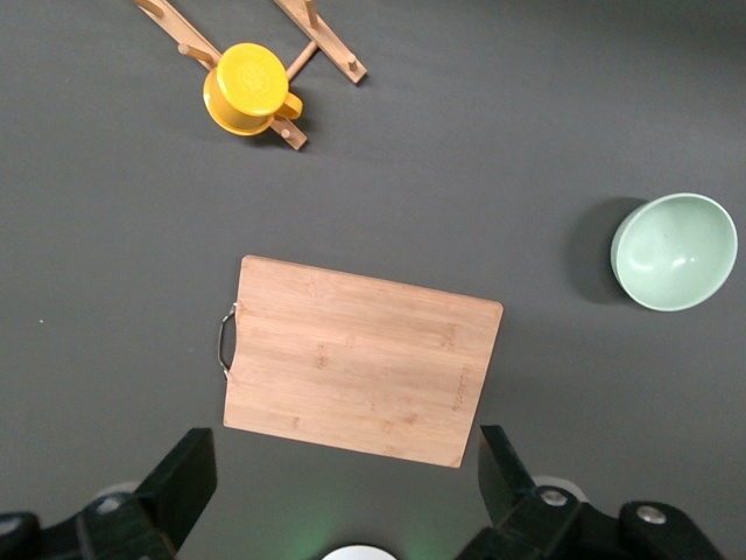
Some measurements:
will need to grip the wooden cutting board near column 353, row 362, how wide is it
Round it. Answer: 32 cm
